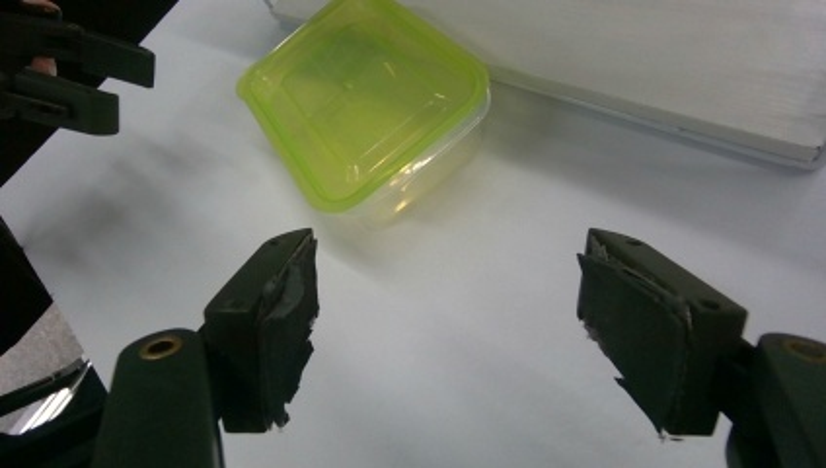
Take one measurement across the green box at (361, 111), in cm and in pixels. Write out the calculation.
Physical span ~ 11.0 cm
Opposite edges: (289, 169), (451, 40)
Span in pixels = sqrt((451 - 289)**2 + (169 - 40)**2) = 207 px
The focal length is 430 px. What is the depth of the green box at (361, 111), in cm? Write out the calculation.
Distance = focal length * physical span / span in pixels = 430 * 11.0 / 207 = 22.9 cm
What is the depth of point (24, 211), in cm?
39.6
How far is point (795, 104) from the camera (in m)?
0.18
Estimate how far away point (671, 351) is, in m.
0.07
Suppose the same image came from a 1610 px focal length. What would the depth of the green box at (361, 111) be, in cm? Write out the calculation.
Distance = focal length * physical span / span in pixels = 1610 * 11.0 / 207 = 85.6 cm
